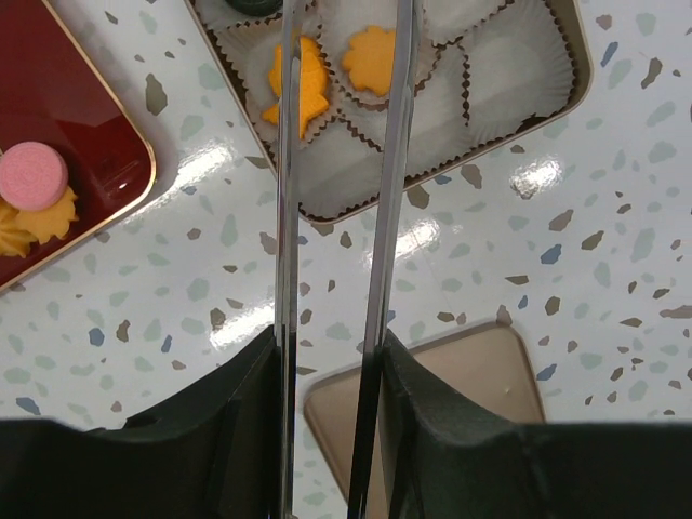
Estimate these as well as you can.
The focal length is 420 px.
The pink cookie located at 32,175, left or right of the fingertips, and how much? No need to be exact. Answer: Left by 20 cm.
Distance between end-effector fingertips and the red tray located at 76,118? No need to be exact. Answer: 25 cm.
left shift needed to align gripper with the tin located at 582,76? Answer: Nope.
